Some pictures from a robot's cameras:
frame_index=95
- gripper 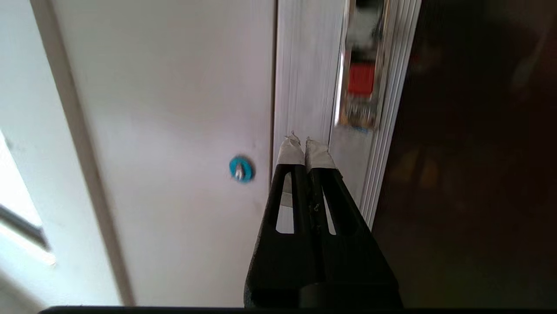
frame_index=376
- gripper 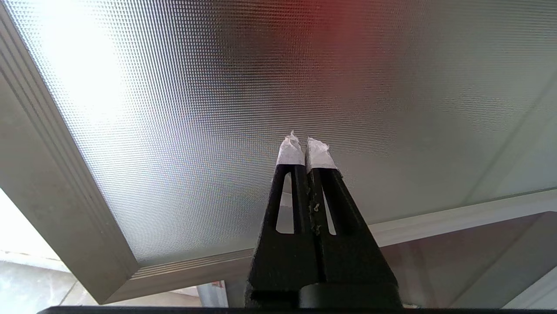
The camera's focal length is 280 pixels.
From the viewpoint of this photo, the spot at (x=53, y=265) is 112.4 centimetres away.
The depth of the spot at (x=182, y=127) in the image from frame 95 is 52.1 centimetres.
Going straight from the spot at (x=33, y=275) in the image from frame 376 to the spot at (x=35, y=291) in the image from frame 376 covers 7.5 centimetres.
